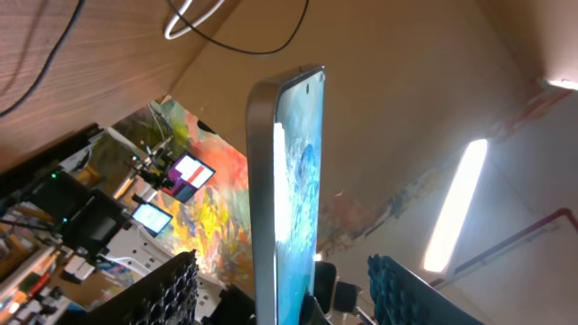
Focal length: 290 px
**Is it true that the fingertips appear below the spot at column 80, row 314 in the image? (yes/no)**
No.

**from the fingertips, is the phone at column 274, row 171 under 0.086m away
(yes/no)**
Yes.

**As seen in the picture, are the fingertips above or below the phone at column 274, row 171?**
Below.

